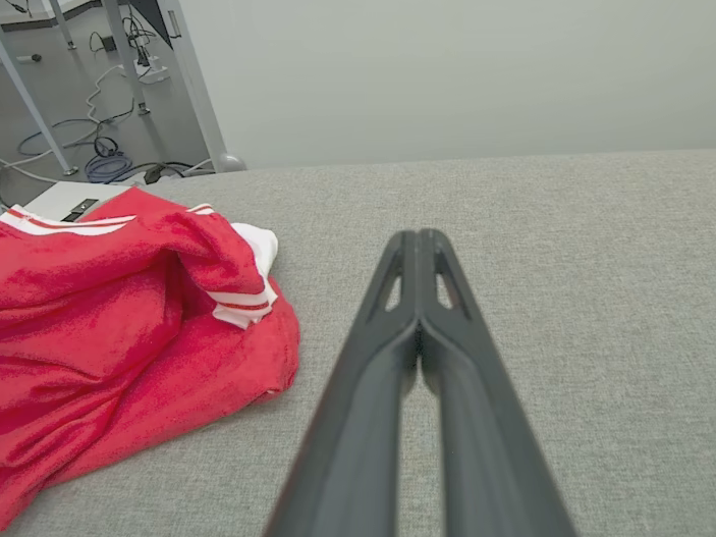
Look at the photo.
closer: point column 297, row 235 or the garment at pixel column 94, row 353	The garment at pixel column 94, row 353.
shallower of point column 322, row 214 and point column 342, row 103	Point column 322, row 214.
point column 477, row 206 camera depth	374 mm.
range to point column 252, row 142	734 mm.
farther one between point column 161, row 436 and point column 18, row 154	Point column 18, row 154.
real distance point column 18, row 154 to the garment at pixel column 94, row 353	1469 mm.
